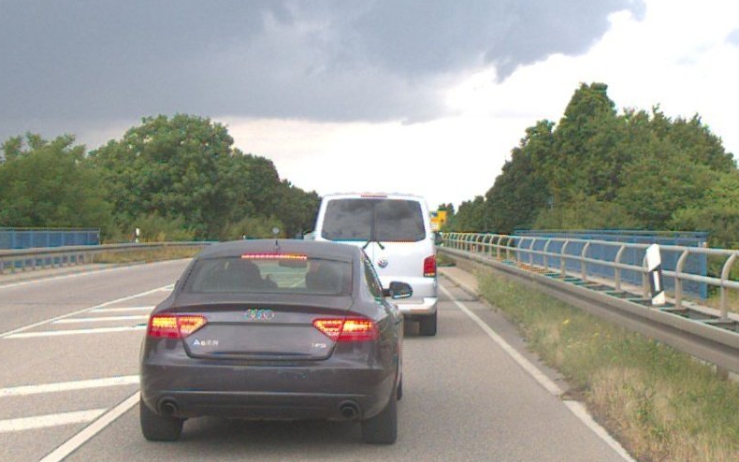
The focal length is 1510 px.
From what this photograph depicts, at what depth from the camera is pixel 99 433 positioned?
1126 centimetres

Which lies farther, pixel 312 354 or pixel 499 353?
pixel 499 353

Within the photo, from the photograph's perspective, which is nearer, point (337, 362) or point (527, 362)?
point (337, 362)

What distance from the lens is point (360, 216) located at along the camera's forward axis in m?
20.9

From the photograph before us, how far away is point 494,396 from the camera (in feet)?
45.9

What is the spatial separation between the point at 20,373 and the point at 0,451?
5.37 meters

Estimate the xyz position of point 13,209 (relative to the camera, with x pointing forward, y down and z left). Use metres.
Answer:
(56.71, -0.75, 13.29)

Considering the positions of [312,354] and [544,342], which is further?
[544,342]

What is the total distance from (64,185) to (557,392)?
47.8 meters

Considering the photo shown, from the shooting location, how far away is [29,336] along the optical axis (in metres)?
20.5

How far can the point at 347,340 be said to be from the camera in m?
9.99

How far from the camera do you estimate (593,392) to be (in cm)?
1364

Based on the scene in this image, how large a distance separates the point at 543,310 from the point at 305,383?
12499 mm

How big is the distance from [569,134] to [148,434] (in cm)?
5576

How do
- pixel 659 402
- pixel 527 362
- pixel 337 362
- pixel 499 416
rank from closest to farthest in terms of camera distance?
pixel 337 362 → pixel 659 402 → pixel 499 416 → pixel 527 362

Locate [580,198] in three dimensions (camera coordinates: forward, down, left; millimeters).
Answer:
(62557, -1299, -8766)

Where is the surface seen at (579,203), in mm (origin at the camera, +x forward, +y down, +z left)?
(62507, -1091, -8711)

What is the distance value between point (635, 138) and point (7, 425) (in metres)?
54.4

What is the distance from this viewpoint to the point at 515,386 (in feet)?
48.5

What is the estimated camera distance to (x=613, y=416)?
12128mm

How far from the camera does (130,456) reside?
1011cm

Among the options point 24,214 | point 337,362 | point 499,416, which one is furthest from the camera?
point 24,214

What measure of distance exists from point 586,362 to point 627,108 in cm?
4996
